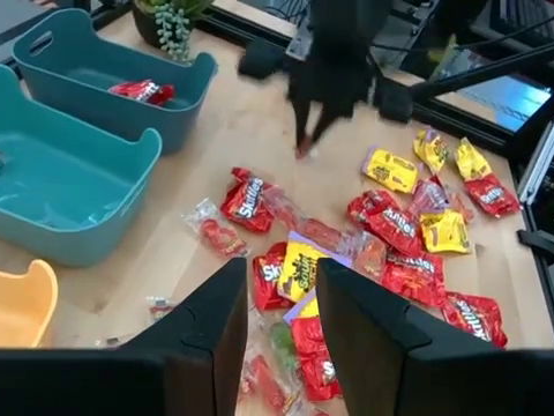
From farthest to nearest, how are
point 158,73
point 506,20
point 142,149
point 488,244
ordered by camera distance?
point 506,20, point 488,244, point 158,73, point 142,149

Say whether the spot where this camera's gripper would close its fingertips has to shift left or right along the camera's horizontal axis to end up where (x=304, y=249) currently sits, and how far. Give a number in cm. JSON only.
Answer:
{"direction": "right", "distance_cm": 2.6}

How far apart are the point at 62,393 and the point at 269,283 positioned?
13.08 inches

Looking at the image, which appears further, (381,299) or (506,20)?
(506,20)

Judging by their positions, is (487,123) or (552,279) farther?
(487,123)

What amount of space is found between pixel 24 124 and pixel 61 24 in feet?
0.47

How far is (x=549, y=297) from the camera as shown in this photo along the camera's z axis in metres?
0.50

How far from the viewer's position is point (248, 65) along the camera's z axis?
388 mm

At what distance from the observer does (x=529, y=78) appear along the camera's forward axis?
0.96 meters

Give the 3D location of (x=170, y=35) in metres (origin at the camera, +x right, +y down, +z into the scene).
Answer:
(-0.160, -0.258, 0.548)

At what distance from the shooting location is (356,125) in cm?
62.0

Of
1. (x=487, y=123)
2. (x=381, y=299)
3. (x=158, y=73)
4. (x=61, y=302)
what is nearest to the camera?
(x=381, y=299)

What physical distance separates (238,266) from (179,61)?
548 millimetres

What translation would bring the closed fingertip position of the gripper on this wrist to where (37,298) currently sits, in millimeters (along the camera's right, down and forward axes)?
(-174, 45, 145)

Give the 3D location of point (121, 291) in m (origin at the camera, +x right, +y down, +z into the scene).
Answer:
(-0.139, 0.075, 0.323)

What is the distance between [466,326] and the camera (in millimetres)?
409

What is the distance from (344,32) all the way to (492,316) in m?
0.34

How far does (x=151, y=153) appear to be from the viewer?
0.35 meters

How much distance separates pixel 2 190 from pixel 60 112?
9.5 cm

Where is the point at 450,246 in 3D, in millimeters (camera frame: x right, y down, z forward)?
(218, 49, 486)

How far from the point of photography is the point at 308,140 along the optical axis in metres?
0.45

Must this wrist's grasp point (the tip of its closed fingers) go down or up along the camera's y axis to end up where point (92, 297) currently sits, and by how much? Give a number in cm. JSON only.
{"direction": "down", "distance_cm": 5.7}

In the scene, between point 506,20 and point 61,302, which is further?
point 506,20

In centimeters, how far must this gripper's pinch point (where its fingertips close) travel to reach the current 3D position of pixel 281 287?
25.9

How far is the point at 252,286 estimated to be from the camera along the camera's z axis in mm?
367

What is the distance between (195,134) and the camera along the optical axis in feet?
1.60
